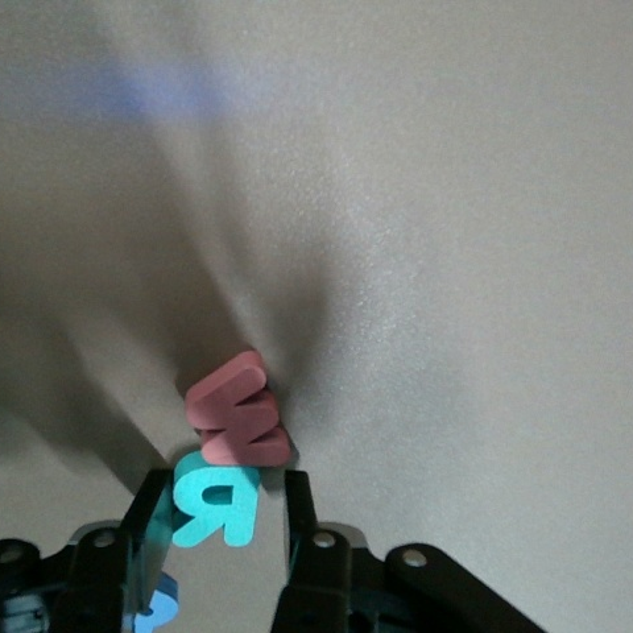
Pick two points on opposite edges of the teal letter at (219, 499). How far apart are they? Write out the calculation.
Real size ≈ 2.5 cm
Opposite edges: (174, 498), (257, 500)
Size in the image = √((257 − 174)² + (500 − 498)²) = 83 px
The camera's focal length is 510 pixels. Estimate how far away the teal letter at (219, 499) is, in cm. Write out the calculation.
Distance from the camera = focal length × real size / size in the image = 510 × 2.5 / 83 = 15.4 cm
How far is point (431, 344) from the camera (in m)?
0.142
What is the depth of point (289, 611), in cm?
8.7
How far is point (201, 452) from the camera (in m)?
0.150
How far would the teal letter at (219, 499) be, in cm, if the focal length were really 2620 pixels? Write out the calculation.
Distance from the camera = focal length × real size / size in the image = 2620 × 2.5 / 83 = 78.9 cm
